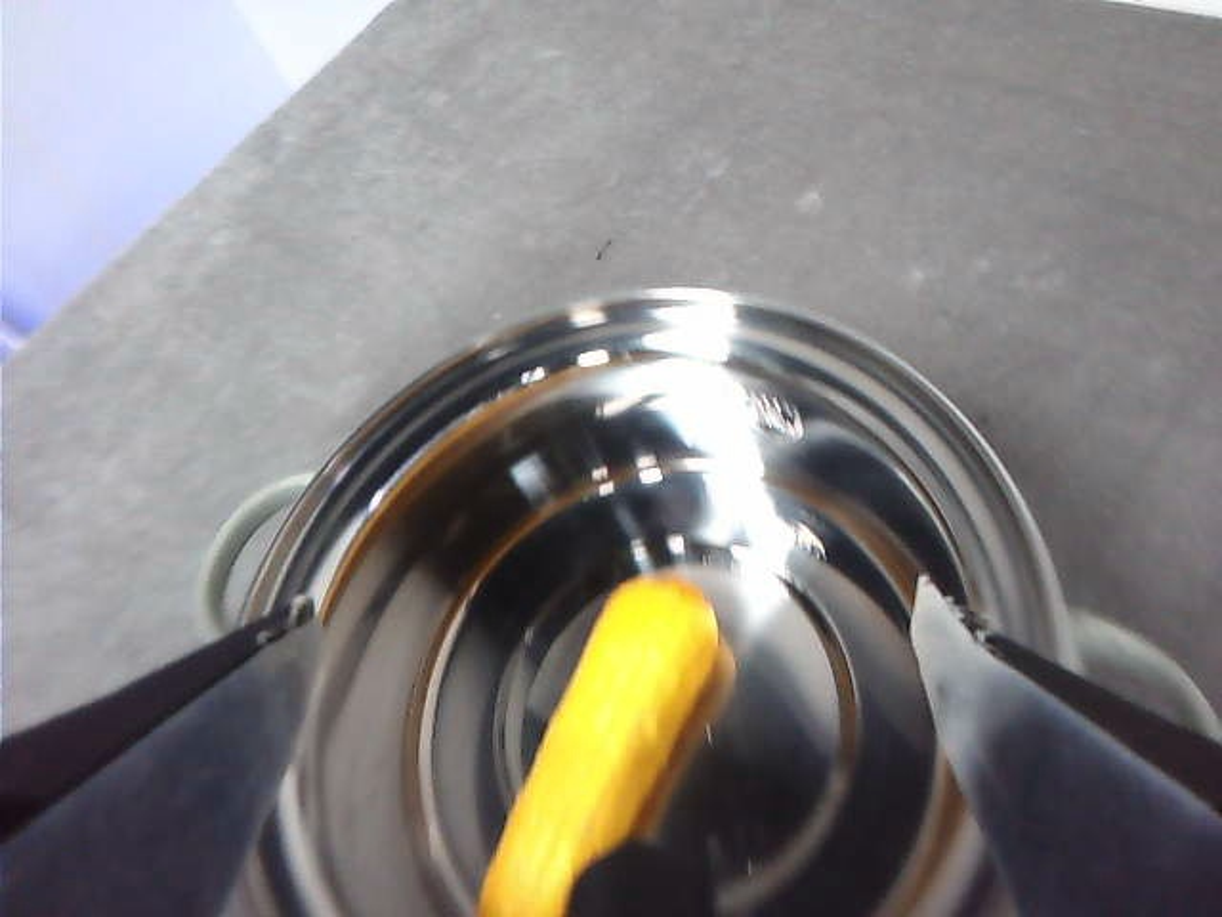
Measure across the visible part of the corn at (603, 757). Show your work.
True span ≈ 5.0 cm
Opposite edges: (544, 730), (671, 789)
Span in pixels = sqrt((671 - 544)^2 + (789 - 730)^2) = 140 px
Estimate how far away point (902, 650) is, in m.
0.285
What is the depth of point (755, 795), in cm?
29.4
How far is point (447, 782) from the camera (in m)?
0.310
